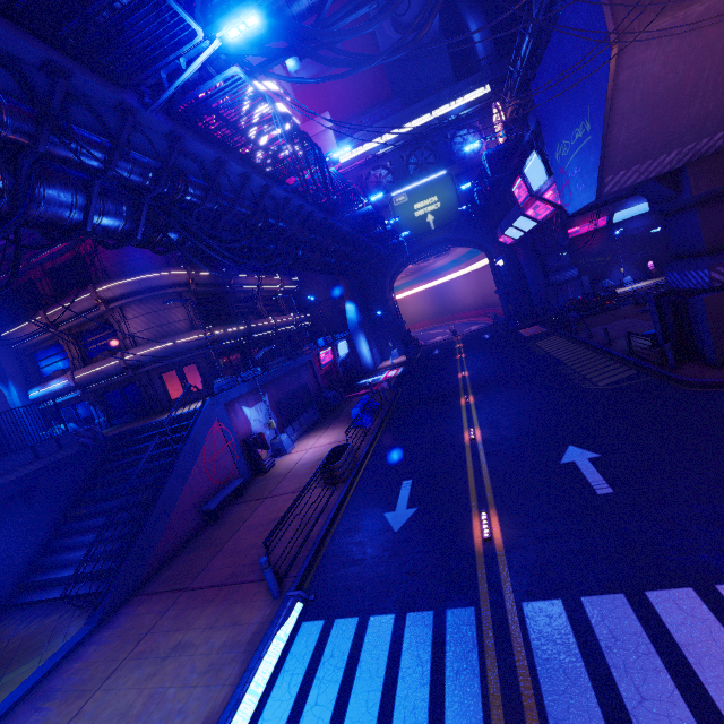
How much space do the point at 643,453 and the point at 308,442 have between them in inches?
633

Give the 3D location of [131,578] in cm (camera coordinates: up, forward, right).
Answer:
(-699, 1169, -743)

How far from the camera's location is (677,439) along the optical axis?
407 inches

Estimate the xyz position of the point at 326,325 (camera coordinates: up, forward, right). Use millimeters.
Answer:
(4646, 45750, -4504)

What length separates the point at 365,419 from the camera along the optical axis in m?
21.6

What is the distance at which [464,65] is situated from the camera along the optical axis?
5116cm

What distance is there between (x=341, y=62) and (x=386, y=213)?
3515 centimetres

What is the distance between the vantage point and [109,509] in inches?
605

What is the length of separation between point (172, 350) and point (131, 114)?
1886 cm

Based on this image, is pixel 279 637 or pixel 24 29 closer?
pixel 24 29

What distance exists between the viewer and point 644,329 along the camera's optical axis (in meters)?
21.3

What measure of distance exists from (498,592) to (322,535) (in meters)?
5.63

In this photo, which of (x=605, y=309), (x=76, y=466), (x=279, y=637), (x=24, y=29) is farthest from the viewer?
(x=605, y=309)

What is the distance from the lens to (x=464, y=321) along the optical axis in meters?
62.2

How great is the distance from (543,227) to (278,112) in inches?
1361

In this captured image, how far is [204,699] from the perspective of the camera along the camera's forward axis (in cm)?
699

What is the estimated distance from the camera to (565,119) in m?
14.2

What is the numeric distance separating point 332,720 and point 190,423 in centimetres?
1307

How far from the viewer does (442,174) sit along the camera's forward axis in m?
40.2

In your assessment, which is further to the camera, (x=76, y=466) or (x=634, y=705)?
(x=76, y=466)

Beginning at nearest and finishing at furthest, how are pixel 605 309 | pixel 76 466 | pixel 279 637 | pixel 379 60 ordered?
pixel 279 637
pixel 379 60
pixel 76 466
pixel 605 309

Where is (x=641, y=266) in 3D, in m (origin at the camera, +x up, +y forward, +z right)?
(10.29, 38.97, 30.14)

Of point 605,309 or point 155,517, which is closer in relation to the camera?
point 155,517
